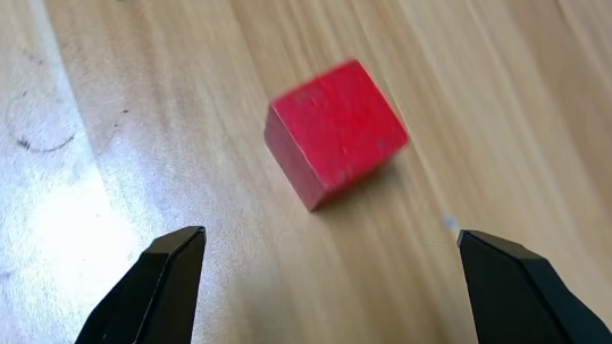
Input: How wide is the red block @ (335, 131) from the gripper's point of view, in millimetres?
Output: Roughly 52mm.
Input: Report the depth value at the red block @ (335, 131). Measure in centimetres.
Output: Roughly 16.5cm.
